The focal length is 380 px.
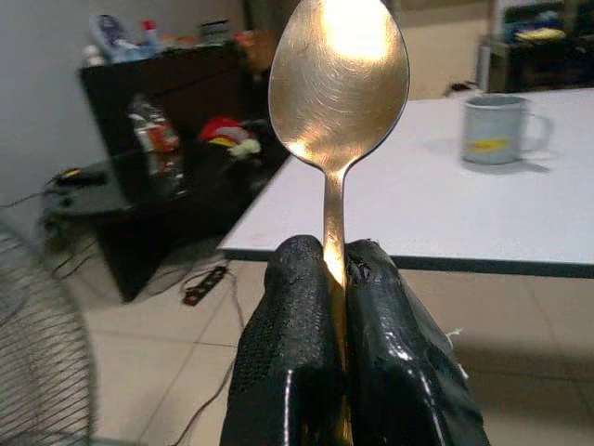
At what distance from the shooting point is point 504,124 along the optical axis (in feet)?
1.510

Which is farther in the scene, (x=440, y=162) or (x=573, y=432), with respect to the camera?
(x=573, y=432)

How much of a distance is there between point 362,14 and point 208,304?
1166 mm

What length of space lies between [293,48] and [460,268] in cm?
24.7

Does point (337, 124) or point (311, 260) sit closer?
point (311, 260)

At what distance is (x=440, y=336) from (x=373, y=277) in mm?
18

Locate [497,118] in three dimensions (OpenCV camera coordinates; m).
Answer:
(0.241, -0.132, 0.458)

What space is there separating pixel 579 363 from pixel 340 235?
106.9 cm

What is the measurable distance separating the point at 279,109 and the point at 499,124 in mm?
429

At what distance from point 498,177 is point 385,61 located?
1.302ft

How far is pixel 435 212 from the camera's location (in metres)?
0.397

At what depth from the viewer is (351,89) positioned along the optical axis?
119 millimetres

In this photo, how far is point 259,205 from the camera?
46.1cm

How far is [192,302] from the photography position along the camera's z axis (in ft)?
4.011

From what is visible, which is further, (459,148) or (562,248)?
(459,148)

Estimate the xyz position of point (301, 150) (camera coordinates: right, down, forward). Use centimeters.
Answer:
(0.0, -2.4, 12.1)

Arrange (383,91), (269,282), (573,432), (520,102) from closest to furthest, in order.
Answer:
(269,282) → (383,91) → (520,102) → (573,432)

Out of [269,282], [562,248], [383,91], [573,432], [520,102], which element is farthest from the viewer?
[573,432]

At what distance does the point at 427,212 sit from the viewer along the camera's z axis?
0.399 m

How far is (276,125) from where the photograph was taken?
0.412ft

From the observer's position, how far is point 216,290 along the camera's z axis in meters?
1.249

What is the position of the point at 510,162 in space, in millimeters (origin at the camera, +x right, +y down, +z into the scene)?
(274, -83, 486)

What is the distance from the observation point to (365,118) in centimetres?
11.5
